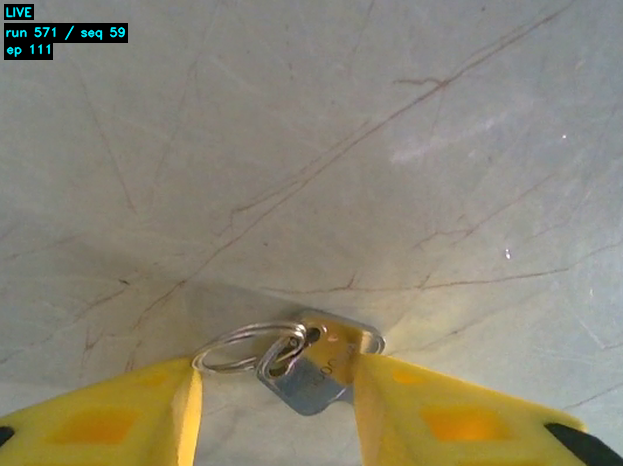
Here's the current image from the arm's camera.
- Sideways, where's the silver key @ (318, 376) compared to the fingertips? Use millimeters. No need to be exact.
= 9 right
